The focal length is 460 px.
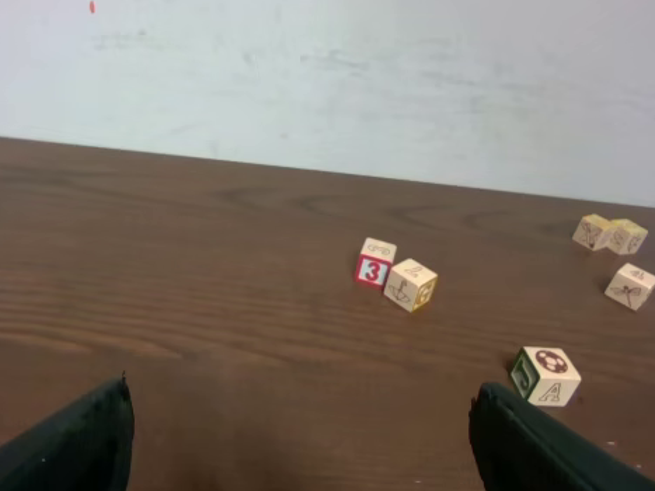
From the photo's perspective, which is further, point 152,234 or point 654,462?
point 152,234

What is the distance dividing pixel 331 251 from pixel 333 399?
17.9 centimetres

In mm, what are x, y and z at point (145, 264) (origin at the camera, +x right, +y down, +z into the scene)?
(-160, 17, 390)

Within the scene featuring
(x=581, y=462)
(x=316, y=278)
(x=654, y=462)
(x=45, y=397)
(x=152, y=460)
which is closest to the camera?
(x=581, y=462)

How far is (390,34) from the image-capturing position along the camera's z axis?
20.73 inches

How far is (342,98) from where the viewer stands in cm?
56.1

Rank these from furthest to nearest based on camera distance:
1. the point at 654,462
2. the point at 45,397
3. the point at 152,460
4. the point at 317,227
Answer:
the point at 317,227, the point at 654,462, the point at 45,397, the point at 152,460

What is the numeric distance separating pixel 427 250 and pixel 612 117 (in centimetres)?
33.8

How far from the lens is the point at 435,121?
587 millimetres

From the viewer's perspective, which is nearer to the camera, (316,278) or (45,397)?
(45,397)

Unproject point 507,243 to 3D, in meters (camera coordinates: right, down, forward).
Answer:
(0.202, -0.002, 0.526)

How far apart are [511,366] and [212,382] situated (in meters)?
0.225

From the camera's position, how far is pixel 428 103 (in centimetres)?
57.4

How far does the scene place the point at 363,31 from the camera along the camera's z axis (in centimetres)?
52.3

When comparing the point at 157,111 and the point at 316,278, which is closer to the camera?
the point at 316,278

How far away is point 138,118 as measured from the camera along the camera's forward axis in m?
0.552

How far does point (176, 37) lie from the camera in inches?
19.98

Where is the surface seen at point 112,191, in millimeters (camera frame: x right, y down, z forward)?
(-236, -59, 486)

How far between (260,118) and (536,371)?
1.366 ft

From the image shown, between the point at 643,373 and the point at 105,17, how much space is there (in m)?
0.625

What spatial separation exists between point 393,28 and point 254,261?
31.7cm

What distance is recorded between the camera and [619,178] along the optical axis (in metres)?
0.654

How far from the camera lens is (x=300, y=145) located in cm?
58.9
